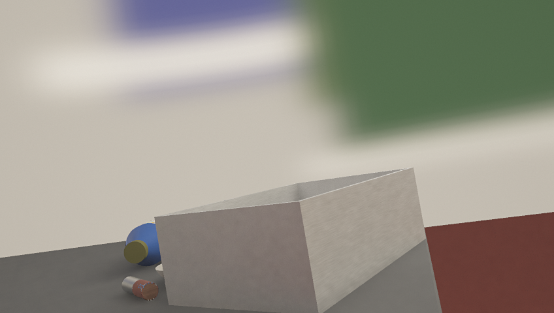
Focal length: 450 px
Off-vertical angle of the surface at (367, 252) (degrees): 0°
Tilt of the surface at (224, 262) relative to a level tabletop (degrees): 90°
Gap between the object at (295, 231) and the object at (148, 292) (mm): 35 millimeters
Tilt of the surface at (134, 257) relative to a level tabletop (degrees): 90°
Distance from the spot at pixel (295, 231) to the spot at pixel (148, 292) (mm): 208 millimeters
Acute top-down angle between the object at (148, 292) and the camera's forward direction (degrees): 37°
